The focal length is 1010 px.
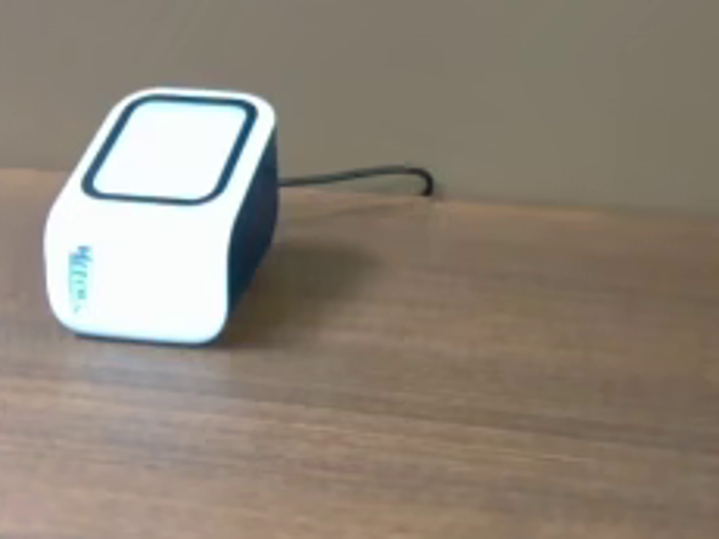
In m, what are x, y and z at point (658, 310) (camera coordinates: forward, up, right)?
(0.508, -0.021, 0.155)

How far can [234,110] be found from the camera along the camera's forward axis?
53.6cm

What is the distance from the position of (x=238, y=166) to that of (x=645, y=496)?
248 millimetres

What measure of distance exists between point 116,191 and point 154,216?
0.092 ft

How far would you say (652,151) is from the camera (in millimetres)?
594

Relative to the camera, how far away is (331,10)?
1.978ft

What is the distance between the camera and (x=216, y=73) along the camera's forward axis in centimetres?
64.0

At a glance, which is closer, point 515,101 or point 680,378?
point 680,378

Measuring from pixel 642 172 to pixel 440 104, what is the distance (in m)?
0.131

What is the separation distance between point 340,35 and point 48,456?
30.3 centimetres

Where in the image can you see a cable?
(356, 179)

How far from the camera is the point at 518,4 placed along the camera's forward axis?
572 mm

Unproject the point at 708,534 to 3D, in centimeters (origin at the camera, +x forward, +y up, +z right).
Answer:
(36.2, -9.8, 12.9)

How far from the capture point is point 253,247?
52.1 centimetres

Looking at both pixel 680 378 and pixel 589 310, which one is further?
pixel 589 310

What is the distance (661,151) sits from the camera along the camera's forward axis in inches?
23.31

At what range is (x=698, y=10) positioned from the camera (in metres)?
0.548

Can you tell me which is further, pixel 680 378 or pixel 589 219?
pixel 589 219
